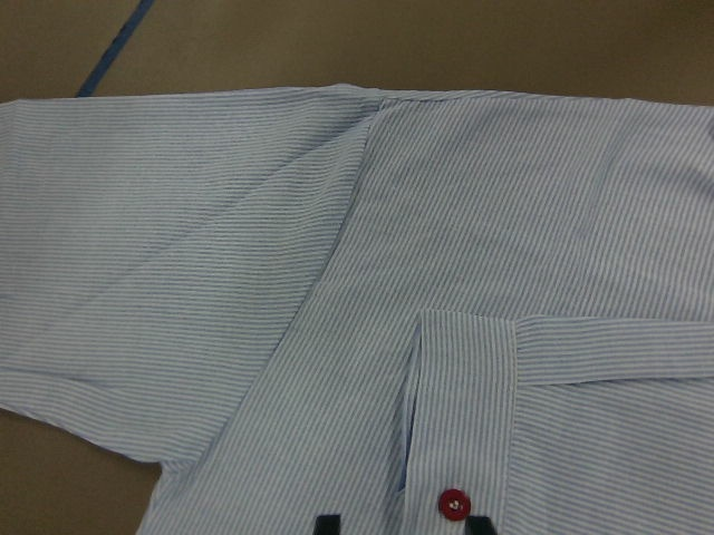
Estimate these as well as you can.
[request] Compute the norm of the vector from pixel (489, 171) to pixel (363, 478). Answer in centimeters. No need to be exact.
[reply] 16 cm
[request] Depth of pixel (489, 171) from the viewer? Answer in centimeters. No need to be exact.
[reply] 27 cm
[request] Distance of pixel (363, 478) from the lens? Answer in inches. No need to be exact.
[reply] 9 in
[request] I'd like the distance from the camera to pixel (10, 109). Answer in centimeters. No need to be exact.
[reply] 33 cm
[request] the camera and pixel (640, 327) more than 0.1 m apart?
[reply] yes
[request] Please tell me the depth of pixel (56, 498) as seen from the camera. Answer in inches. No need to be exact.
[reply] 10 in
